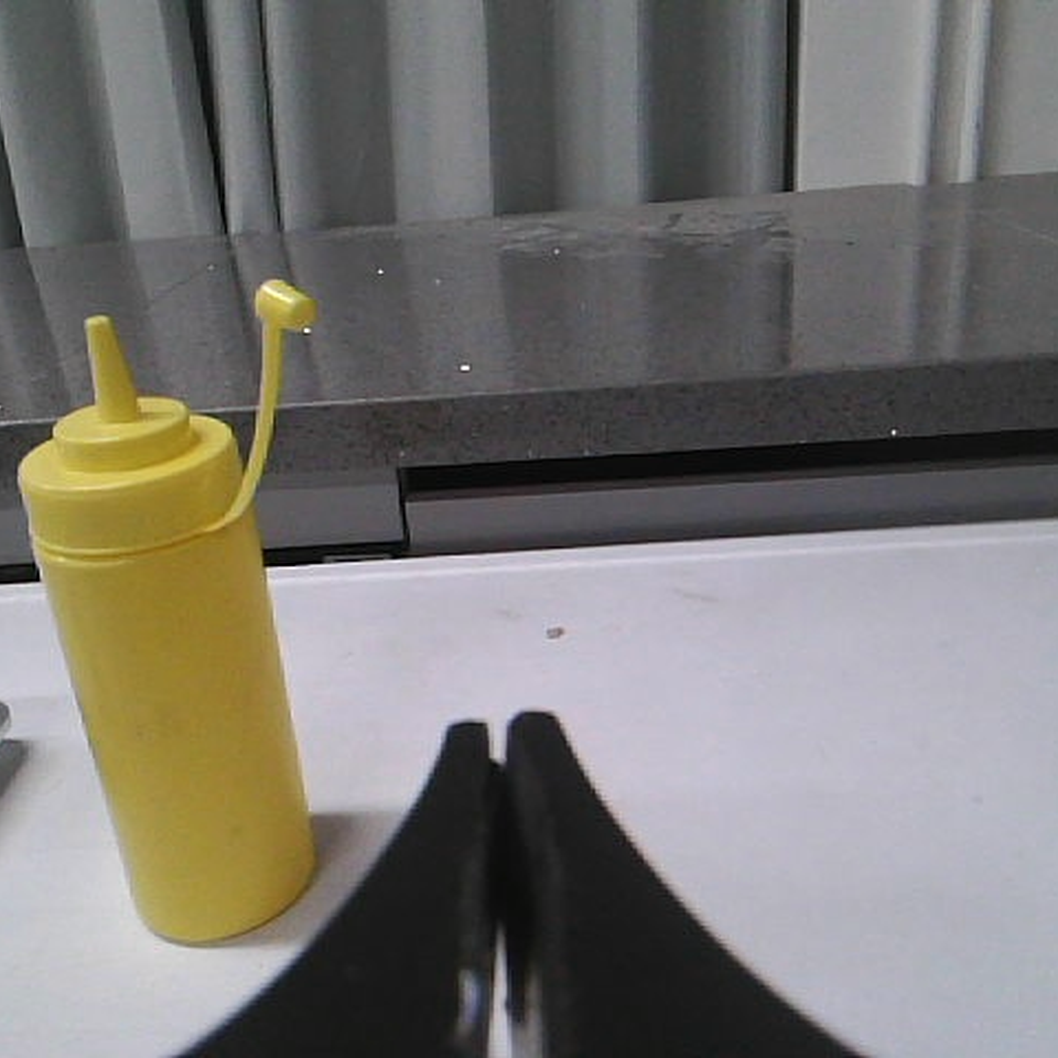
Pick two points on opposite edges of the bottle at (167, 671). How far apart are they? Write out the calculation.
True span ≈ 17.8 cm
Edge pixels: (167, 397), (167, 937)
Span in pixels = 937 − 397 = 540 px
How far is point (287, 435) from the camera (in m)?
0.583
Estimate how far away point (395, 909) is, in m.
0.077
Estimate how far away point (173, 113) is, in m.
1.108
